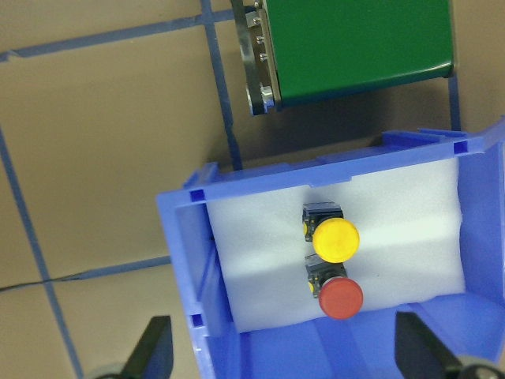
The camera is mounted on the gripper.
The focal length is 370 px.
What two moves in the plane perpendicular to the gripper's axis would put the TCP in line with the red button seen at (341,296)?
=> 61 millimetres right, 49 millimetres down
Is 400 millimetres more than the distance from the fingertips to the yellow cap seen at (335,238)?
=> yes
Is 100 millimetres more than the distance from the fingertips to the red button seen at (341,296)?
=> no
